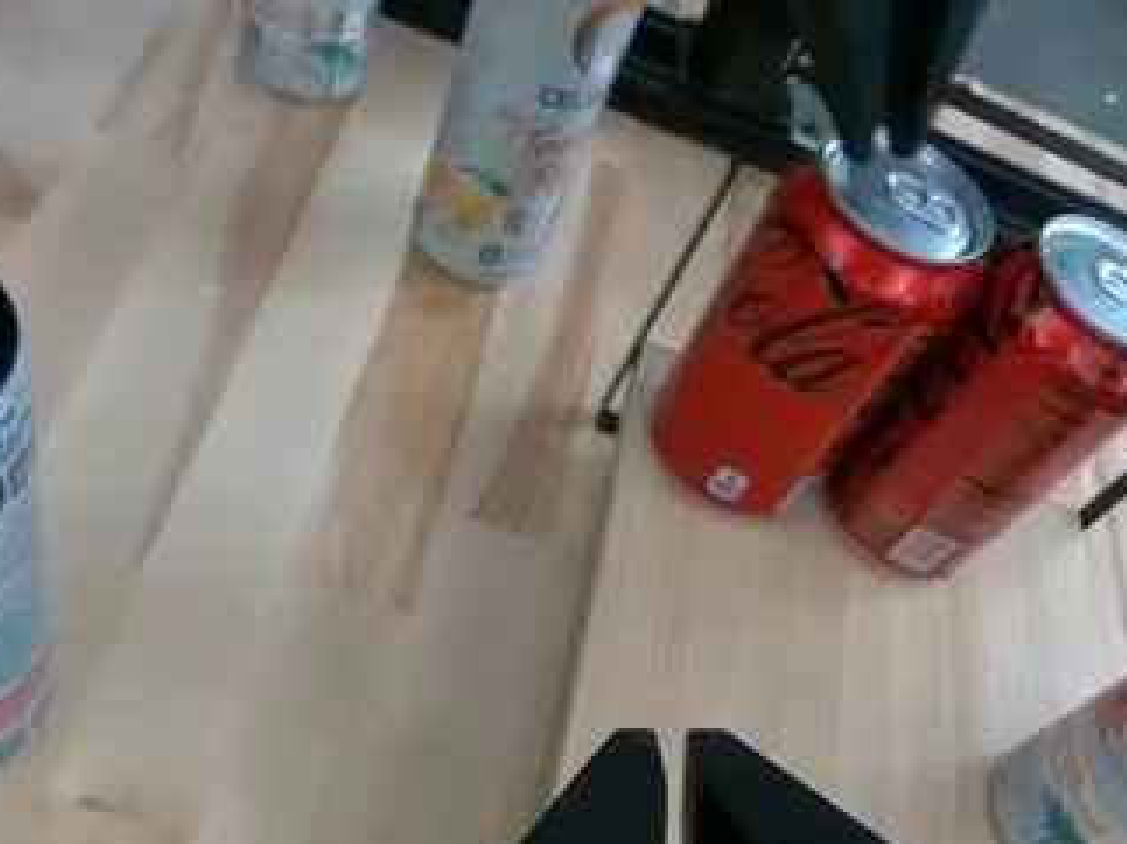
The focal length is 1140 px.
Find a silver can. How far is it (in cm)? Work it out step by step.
Pixel: (477, 197)
Edges: (450, 91), (586, 136)
Size in the image = sqrt((586 - 450)^2 + (136 - 91)^2) = 143 px
Actual size: about 5.3 cm
Distance from the camera = focal length * actual size / size in the image = 1140 * 5.3 / 143 = 42.3 cm
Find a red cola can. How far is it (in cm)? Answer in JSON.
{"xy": [1055, 369], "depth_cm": 32.5}
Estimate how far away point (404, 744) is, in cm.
36.5
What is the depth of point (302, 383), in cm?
42.6
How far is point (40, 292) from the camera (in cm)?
40.7
